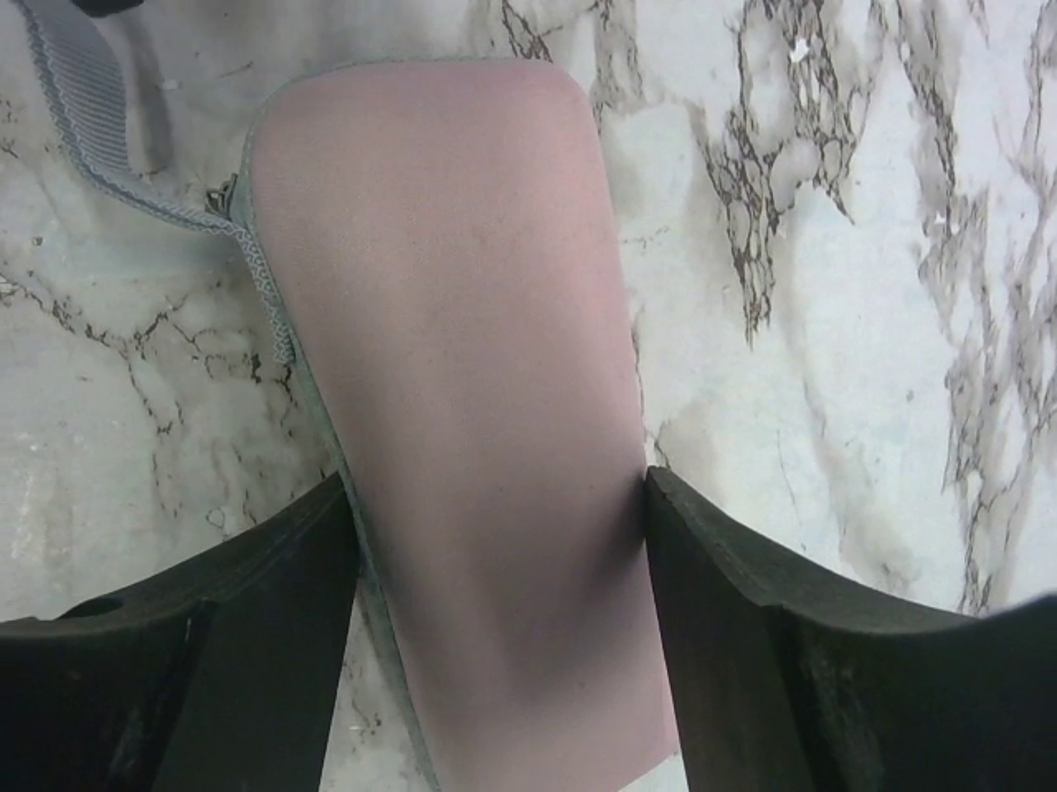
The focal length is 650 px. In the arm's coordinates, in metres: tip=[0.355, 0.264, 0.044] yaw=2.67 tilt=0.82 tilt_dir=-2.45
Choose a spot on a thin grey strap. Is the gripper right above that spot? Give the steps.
Thin grey strap: at (78, 70)
Where the gripper would land: (506, 485)
Gap right in the picture ≈ -0.079 m
Gap up in the picture ≈ 0.087 m
Picture right, in the arm's axes = (cos(yaw), sin(yaw)) = (cos(2.67), sin(2.67)) = (-0.891, 0.454)
Picture up, in the arm's axes = (-sin(yaw), cos(yaw)) = (-0.454, -0.891)
Move = gap right * picture right + gap up * picture up = -0.079 * (-0.891, 0.454) + 0.087 * (-0.454, -0.891) = (0.031, -0.113) m
Goal = tip + move = (0.355, 0.264) + (0.031, -0.113) = (0.386, 0.151) m
Length of the move = sqrt(0.031^2 + (-0.113)^2) = 0.117 m
Lined up (within 0.02 m)? 0.117 >= 0.02, so no
